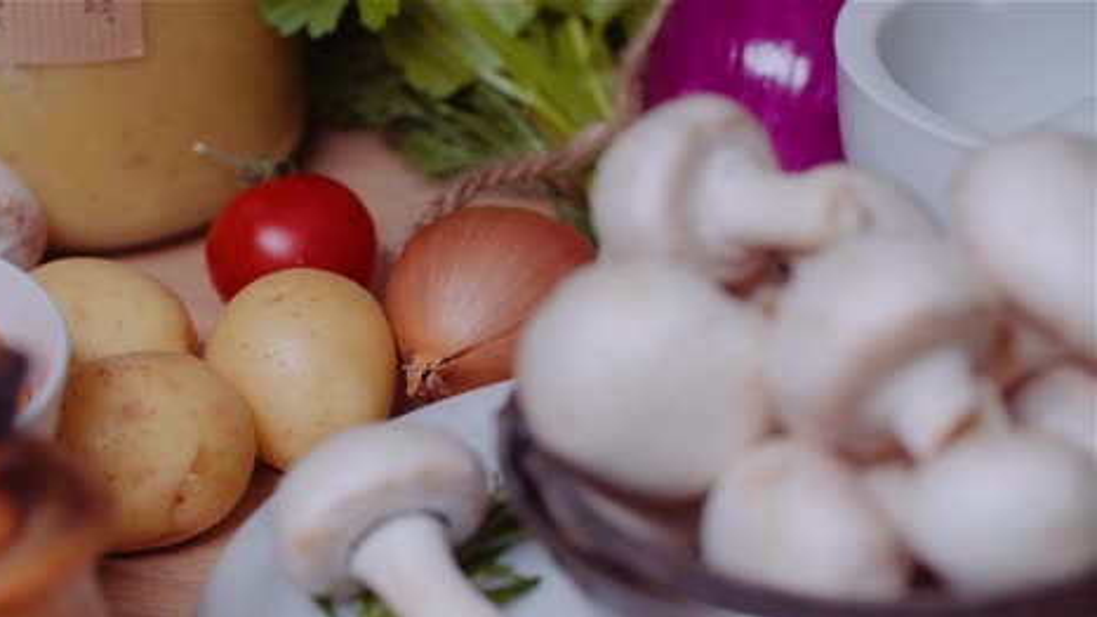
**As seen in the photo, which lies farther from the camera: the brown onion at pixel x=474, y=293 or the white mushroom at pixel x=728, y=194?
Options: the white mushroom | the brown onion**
the brown onion

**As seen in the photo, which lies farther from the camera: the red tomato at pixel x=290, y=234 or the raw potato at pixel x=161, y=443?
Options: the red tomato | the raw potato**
the red tomato

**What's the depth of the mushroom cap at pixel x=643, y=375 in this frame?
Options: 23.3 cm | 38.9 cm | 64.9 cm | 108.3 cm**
38.9 cm

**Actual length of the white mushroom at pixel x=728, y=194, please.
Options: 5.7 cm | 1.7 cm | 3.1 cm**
5.7 cm

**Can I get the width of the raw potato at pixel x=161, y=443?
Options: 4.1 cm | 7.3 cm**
4.1 cm

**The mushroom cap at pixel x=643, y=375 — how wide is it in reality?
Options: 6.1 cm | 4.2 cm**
4.2 cm

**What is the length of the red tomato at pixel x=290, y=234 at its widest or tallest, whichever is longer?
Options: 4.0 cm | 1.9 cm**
4.0 cm

